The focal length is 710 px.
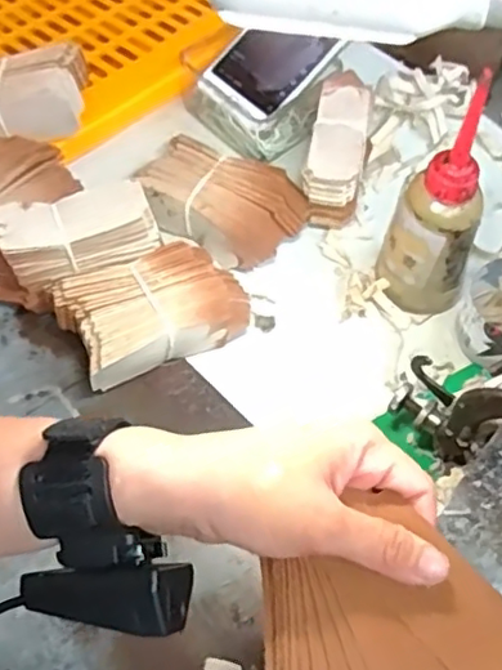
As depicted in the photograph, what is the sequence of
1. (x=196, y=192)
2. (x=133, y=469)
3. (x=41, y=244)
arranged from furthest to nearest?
1. (x=196, y=192)
2. (x=41, y=244)
3. (x=133, y=469)

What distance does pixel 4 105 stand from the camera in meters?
0.56

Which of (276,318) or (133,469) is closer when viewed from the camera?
(133,469)

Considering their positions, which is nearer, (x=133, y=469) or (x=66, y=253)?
(x=133, y=469)

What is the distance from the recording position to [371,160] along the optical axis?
61.4cm

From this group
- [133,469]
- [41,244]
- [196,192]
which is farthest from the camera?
[196,192]

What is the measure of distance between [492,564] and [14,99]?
1.535ft

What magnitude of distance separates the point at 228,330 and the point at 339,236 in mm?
128

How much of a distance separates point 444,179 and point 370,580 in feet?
0.90

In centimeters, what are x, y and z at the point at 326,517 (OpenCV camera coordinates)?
(2.9, 6.9, 26.2)

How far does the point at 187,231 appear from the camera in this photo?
55.9 centimetres

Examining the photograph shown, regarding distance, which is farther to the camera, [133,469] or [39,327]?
[39,327]

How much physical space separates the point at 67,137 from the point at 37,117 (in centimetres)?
2.9

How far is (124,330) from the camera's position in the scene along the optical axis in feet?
1.58

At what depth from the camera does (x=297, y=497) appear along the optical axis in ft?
0.87

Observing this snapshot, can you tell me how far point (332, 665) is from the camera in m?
0.26

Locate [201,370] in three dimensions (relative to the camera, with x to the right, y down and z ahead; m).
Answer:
(-0.033, 0.028, 0.516)

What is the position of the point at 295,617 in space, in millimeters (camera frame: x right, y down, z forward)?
(18, 111, 269)

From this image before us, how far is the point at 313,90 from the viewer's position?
592mm

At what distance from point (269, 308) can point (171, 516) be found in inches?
11.09

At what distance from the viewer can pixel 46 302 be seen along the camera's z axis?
1.703 ft

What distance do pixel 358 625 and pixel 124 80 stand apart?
1.650 ft

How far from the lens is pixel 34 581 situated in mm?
316
